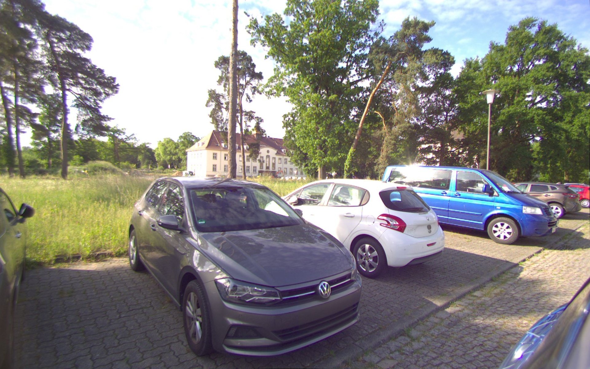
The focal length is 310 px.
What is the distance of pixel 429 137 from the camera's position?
1836 inches

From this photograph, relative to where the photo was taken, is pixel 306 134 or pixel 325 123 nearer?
pixel 306 134

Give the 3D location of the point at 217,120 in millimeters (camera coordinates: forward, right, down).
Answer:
(50247, -12169, -9596)

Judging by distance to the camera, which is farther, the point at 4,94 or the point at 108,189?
the point at 4,94

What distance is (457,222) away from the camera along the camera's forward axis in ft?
28.7

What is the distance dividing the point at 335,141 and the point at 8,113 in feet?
133

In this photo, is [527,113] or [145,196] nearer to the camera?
[145,196]

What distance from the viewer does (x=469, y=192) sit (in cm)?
850

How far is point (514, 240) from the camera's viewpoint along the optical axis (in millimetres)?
7709

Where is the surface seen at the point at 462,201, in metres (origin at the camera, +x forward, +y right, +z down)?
(8.60, 4.84, 0.57)

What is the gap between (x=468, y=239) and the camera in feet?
26.1

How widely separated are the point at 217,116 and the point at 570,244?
4929 centimetres

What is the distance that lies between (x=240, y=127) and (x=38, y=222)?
45.6 meters

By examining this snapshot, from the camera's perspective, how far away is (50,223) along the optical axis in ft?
21.0

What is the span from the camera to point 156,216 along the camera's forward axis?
3.84m

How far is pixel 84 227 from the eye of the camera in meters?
6.16

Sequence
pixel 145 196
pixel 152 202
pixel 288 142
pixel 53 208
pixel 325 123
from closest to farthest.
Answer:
1. pixel 152 202
2. pixel 145 196
3. pixel 53 208
4. pixel 325 123
5. pixel 288 142

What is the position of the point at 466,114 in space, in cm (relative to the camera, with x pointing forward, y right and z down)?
(4377, 2520, -921)

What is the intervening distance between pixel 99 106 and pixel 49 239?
139 feet

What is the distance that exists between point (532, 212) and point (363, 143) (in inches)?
1314

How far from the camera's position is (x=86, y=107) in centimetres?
3844

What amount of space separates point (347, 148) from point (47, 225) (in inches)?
1684

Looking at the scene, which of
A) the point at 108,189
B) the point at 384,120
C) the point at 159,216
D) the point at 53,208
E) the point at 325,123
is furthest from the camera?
the point at 325,123
